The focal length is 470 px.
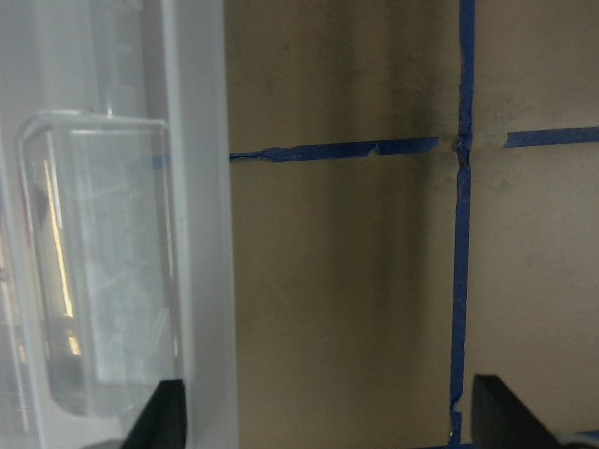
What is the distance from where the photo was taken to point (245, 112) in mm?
300

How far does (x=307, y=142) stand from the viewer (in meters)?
0.307

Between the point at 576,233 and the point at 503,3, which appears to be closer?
the point at 503,3

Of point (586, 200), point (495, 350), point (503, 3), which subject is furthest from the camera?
point (495, 350)

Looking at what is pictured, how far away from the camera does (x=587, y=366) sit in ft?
1.187

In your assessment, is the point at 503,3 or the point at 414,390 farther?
the point at 414,390

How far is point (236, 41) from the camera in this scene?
290 millimetres

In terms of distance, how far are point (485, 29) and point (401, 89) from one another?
0.064m

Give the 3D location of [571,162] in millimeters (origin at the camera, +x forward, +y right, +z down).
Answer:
(321, 188, -43)

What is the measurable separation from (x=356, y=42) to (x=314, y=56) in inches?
1.11

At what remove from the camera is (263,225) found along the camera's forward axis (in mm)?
319

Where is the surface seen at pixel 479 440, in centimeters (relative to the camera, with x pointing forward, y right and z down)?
(14.3, 5.5, 6.6)

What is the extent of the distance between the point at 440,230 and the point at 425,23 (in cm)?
13.7

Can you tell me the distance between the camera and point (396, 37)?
0.967 ft

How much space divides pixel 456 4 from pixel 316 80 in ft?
0.327

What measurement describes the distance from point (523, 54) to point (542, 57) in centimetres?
1.3

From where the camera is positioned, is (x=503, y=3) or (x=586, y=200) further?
(x=586, y=200)

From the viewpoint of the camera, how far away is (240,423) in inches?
13.95

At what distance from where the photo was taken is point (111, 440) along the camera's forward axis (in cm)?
30.2

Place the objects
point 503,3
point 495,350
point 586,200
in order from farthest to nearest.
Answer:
point 495,350 → point 586,200 → point 503,3

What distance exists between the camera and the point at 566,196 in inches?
12.88

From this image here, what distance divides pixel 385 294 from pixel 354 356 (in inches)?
2.10

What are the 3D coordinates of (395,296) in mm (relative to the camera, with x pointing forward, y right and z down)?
(338, 69, 52)
